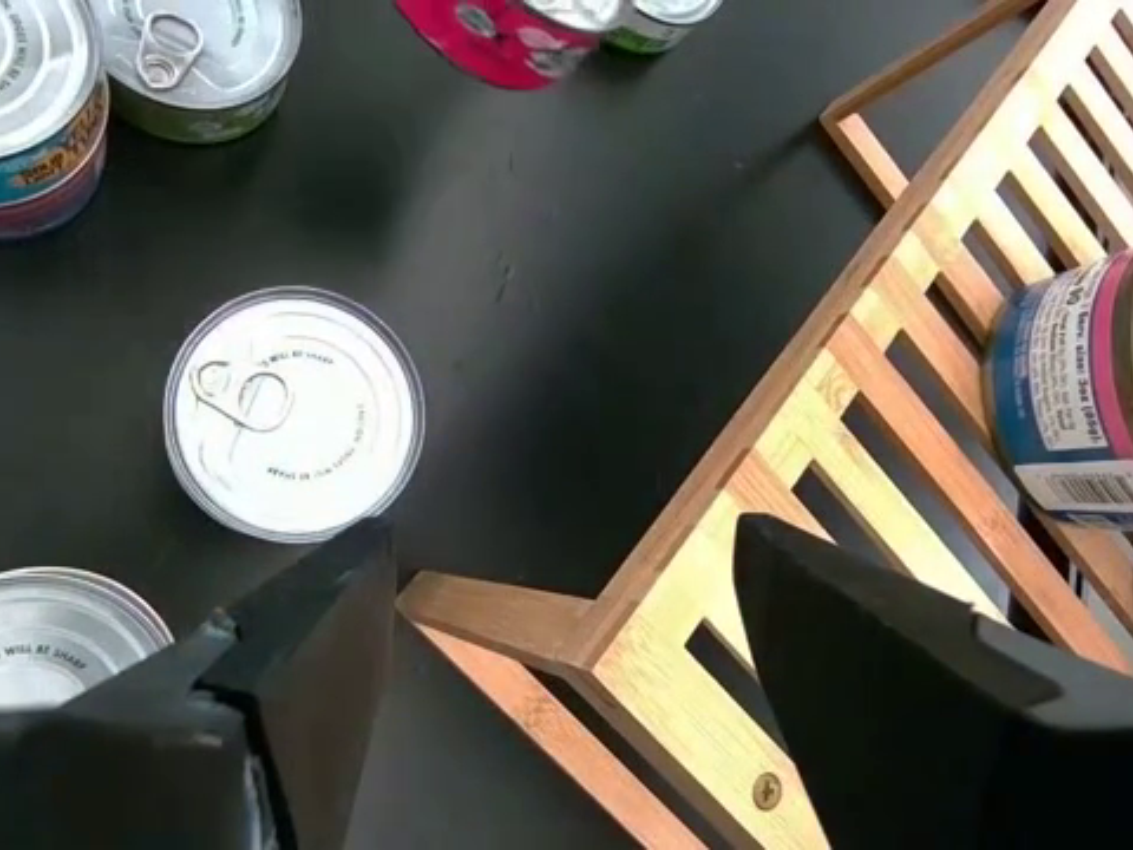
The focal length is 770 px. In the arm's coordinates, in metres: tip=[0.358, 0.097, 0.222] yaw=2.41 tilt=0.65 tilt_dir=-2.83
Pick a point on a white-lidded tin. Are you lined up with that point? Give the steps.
White-lidded tin: pixel (293, 388)
Spot straight below the gripper: (311, 568)
Offset right in the picture ≈ -0.019 m
Offset up in the picture ≈ 0.060 m
Picture right, in the arm's axes = (cos(yaw), sin(yaw)) = (cos(2.41), sin(2.41)) = (-0.744, 0.668)
Picture up, in the arm's axes = (-sin(yaw), cos(yaw)) = (-0.668, -0.744)
Move = offset right × picture right + offset up × picture up = -0.019 × (-0.744, 0.668) + 0.060 × (-0.668, -0.744) = (-0.026, -0.057) m
New position = tip + move = (0.358, 0.097) + (-0.026, -0.057) = (0.332, 0.040) m
Length of the move = √((-0.026)² + (-0.057)²) = 0.063 m
Lined up (within 0.02 m)? 0.063 ≥ 0.02, so no
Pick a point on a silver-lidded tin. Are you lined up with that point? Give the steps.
Silver-lidded tin: pixel (38, 629)
Spot straight below the gripper: (311, 568)
Offset right in the picture ≈ -0.086 m
Offset up in the picture ≈ -0.018 m
Picture right, in the arm's axes = (cos(yaw), sin(yaw)) = (cos(2.41), sin(2.41)) = (-0.744, 0.668)
Picture up, in the arm's axes = (-sin(yaw), cos(yaw)) = (-0.668, -0.744)
Move = offset right × picture right + offset up × picture up = -0.086 × (-0.744, 0.668) + (-0.018) × (-0.668, -0.744) = (0.076, -0.044) m
New position = tip + move = (0.358, 0.097) + (0.076, -0.044) = (0.434, 0.053) m
Length of the move = √(0.076² + (-0.044)²) = 0.088 m
Lined up (within 0.02 m)? 0.088 ≥ 0.02, so no
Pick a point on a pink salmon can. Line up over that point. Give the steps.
Pink salmon can: pixel (515, 43)
Spot straight below the gripper: (311, 568)
Offset right in the picture ≈ 0.032 m
Offset up in the picture ≈ 0.155 m
Picture right, in the arm's axes = (cos(yaw), sin(yaw)) = (cos(2.41), sin(2.41)) = (-0.744, 0.668)
Picture up, in the arm's axes = (-sin(yaw), cos(yaw)) = (-0.668, -0.744)
Move = offset right × picture right + offset up × picture up = 0.032 × (-0.744, 0.668) + 0.155 × (-0.668, -0.744) = (-0.127, -0.094) m
New position = tip + move = (0.358, 0.097) + (-0.127, -0.094) = (0.231, 0.003) m
Length of the move = √((-0.127)² + (-0.094)²) = 0.158 m
Lined up before the move (within 0.02 m)? 0.158 ≥ 0.02, so no
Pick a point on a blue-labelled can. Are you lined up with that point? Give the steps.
Blue-labelled can: pixel (1112, 357)
Spot straight below the gripper: (311, 568)
Offset right in the picture ≈ 0.170 m
Offset up in the picture ≈ 0.053 m
Picture right, in the arm's axes = (cos(yaw), sin(yaw)) = (cos(2.41), sin(2.41)) = (-0.744, 0.668)
Picture up, in the arm's axes = (-sin(yaw), cos(yaw)) = (-0.668, -0.744)
Move = offset right × picture right + offset up × picture up = 0.170 × (-0.744, 0.668) + 0.053 × (-0.668, -0.744) = (-0.162, 0.074) m
New position = tip + move = (0.358, 0.097) + (-0.162, 0.074) = (0.196, 0.171) m
Length of the move = √((-0.162)² + 0.074²) = 0.178 m
Lined up (within 0.02 m)? 0.178 ≥ 0.02, so no
